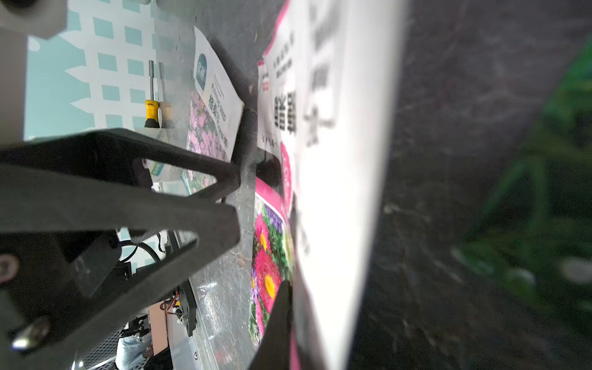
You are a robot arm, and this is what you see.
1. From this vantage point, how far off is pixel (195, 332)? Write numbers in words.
Thirteen inches
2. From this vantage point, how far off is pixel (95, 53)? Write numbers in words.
Seventeen inches
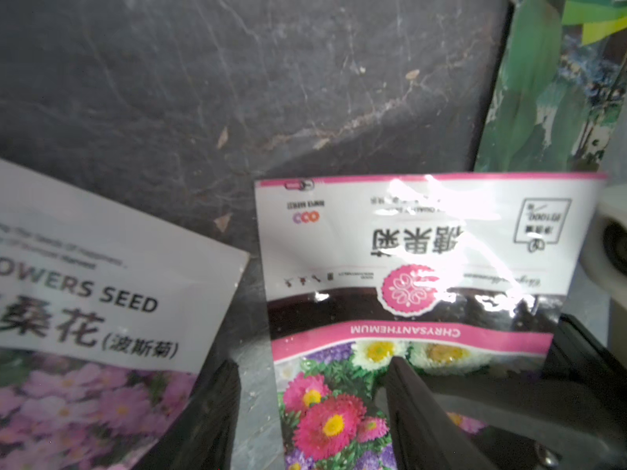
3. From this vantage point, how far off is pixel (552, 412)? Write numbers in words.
Four inches
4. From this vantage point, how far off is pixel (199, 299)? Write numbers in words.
Three inches
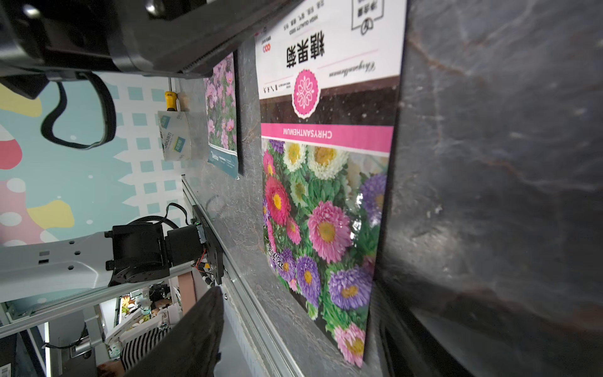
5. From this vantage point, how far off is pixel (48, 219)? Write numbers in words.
Twenty inches
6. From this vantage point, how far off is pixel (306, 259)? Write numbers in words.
Six inches
